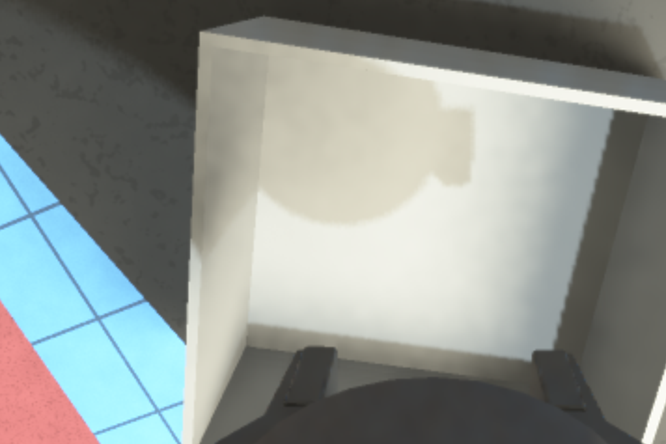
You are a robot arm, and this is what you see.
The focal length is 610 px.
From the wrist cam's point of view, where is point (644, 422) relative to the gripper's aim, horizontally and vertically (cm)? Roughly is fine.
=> right 8 cm / down 5 cm
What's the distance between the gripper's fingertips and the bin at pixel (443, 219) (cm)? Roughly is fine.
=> 11 cm
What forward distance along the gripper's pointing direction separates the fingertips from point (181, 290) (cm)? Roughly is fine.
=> 11 cm
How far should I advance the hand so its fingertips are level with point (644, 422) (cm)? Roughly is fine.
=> 4 cm
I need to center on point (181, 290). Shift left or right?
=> left
